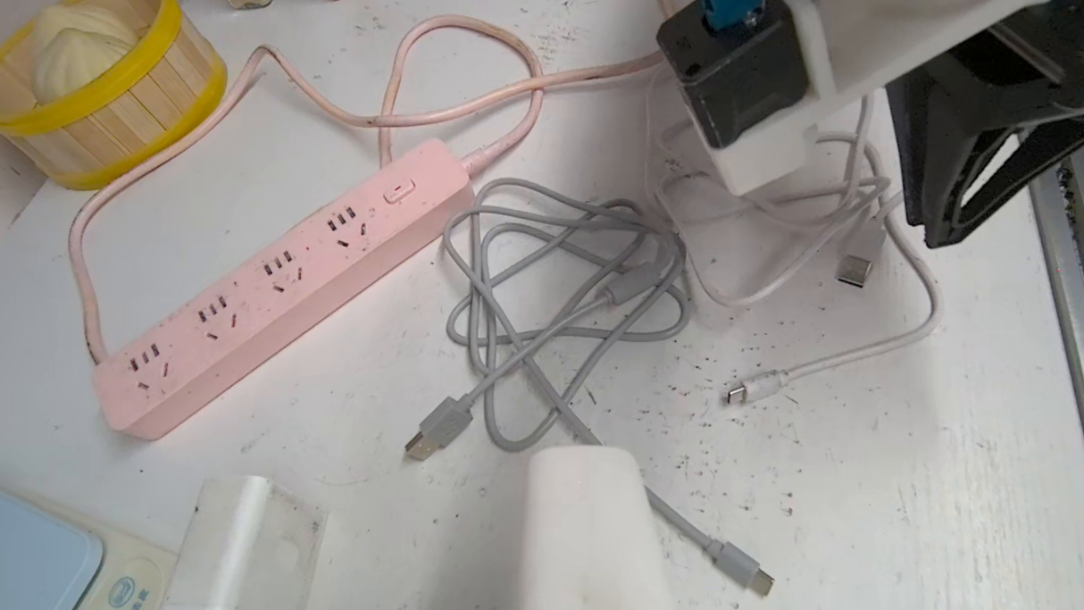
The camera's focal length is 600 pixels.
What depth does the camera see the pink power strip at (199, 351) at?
Close to 329 millimeters.
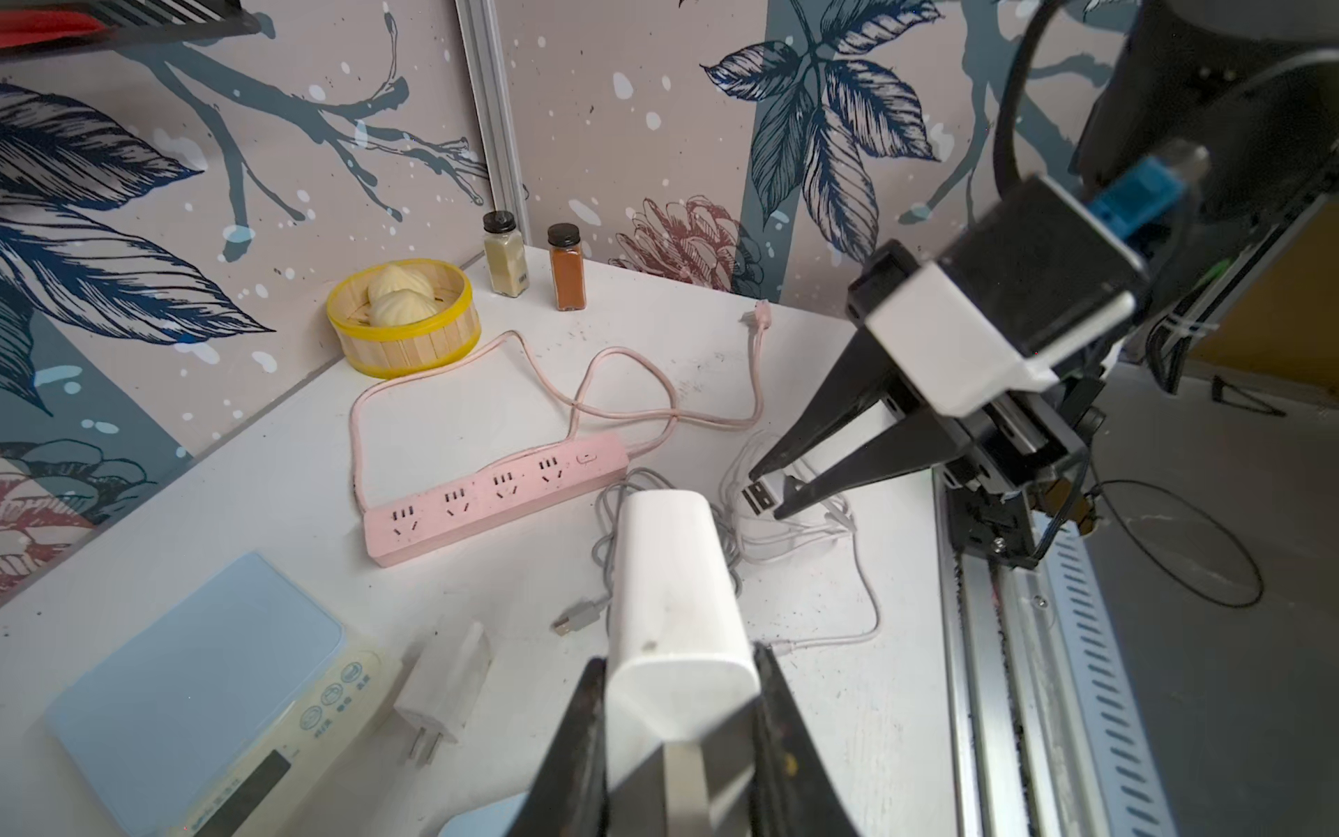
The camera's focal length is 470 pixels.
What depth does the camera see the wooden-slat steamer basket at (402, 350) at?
Close to 547 millimeters.
